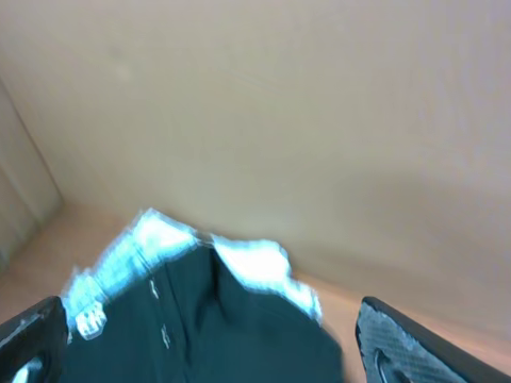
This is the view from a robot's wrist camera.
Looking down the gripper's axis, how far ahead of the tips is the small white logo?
14.8 centimeters

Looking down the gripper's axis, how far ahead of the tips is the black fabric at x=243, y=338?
11.9 centimeters

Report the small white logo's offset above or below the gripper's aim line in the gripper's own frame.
15.8 centimeters down

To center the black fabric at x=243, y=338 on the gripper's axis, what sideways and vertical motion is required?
2.3 centimeters to the right; 14.7 centimeters down

